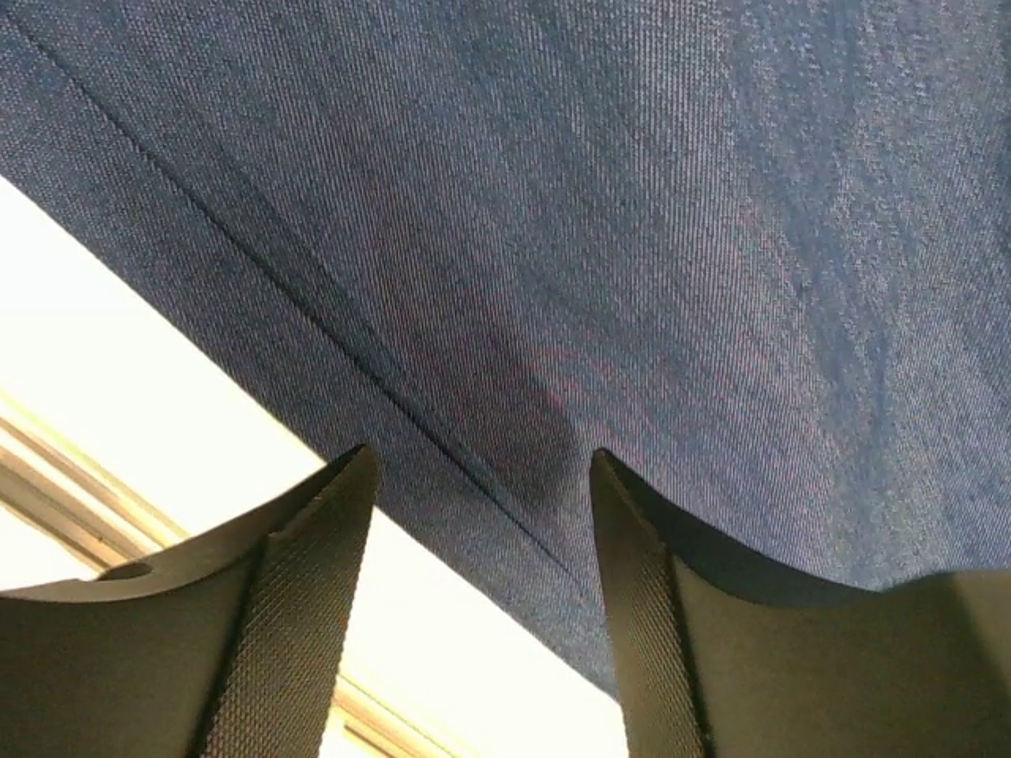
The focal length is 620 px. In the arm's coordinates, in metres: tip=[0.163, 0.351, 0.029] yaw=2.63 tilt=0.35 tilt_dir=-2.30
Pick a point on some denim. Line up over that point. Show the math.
Denim: pixel (632, 190)
Where the gripper would land: (477, 422)
Gap right in the image ≈ 0.034 m
Gap up in the image ≈ 0.060 m
Image right, in the arm's axes = (cos(yaw), sin(yaw)) = (cos(2.63), sin(2.63)) = (-0.872, 0.490)
Image up, in the arm's axes = (-sin(yaw), cos(yaw)) = (-0.490, -0.872)
Move = gap right × image right + gap up × image up = 0.034 × (-0.872, 0.490) + 0.060 × (-0.490, -0.872) = (-0.059, -0.036) m
Target = tip + move = (0.163, 0.351) + (-0.059, -0.036) = (0.104, 0.315) m
Distance to move = √((-0.059)² + (-0.036)²) = 0.069 m
Lined up before the move (within 0.02 m)? 0.069 ≥ 0.02, so no
